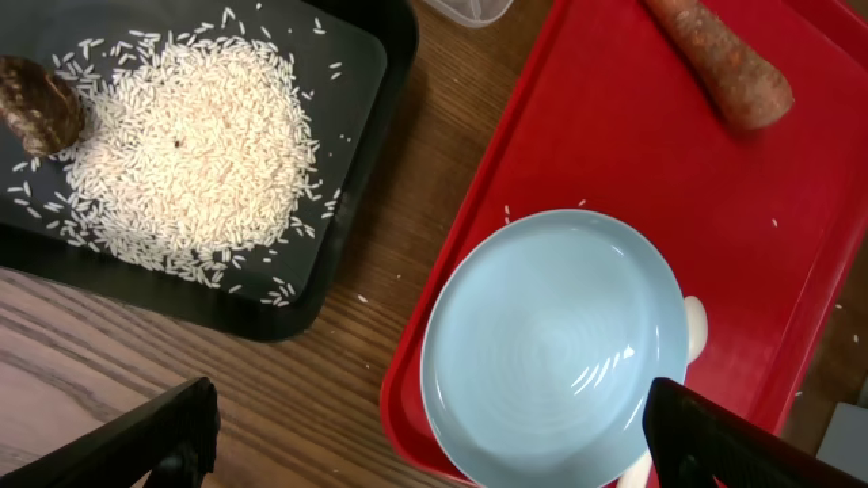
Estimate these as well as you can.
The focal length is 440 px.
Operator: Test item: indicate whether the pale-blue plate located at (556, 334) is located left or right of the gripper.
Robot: Right, I think.
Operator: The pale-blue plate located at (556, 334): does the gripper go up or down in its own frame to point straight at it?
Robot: It's down in the gripper's frame.
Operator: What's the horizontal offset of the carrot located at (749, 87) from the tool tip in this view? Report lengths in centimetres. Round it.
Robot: It comes to 20 centimetres to the right.
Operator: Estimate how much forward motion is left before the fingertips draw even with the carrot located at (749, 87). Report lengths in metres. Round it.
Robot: 0.22 metres.
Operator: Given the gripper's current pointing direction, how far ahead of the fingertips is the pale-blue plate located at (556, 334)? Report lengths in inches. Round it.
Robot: Approximately 7 inches.
